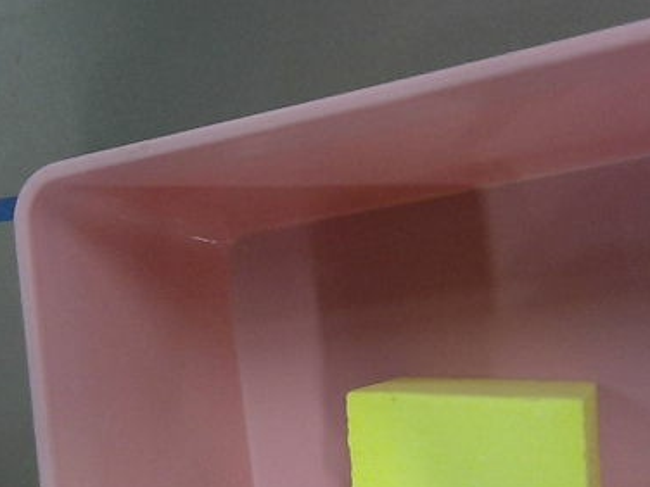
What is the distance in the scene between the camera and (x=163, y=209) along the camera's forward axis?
0.253 meters

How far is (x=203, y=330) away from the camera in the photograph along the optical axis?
28.4cm

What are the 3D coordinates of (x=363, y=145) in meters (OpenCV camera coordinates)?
(0.010, -0.026, 0.214)

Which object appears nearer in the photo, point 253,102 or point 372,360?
point 372,360

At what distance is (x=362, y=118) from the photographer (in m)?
0.191

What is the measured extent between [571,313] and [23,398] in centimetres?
23.8

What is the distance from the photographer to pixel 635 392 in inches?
10.09

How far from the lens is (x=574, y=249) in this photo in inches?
10.48

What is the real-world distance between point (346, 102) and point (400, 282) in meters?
0.116

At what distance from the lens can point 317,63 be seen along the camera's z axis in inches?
12.21

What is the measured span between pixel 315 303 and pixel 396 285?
0.032 meters

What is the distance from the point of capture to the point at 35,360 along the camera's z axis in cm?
21.2

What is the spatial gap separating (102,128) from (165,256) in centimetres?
10.3

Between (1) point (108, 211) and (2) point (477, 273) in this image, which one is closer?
(1) point (108, 211)

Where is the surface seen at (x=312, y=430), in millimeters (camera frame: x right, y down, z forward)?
(-5, 70, 296)

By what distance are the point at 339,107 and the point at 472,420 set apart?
0.093 metres

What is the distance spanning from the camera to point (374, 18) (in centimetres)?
30.2

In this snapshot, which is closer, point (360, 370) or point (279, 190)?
point (279, 190)

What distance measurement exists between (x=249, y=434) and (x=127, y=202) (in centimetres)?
10.7

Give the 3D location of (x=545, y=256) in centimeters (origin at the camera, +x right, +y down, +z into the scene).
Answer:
(7.4, 0.4, 27.0)

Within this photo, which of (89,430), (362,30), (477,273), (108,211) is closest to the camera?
(89,430)

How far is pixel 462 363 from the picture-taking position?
27.8cm

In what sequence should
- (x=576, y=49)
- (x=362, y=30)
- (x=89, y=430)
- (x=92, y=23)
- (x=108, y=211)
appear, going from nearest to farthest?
(x=576, y=49) < (x=89, y=430) < (x=108, y=211) < (x=362, y=30) < (x=92, y=23)
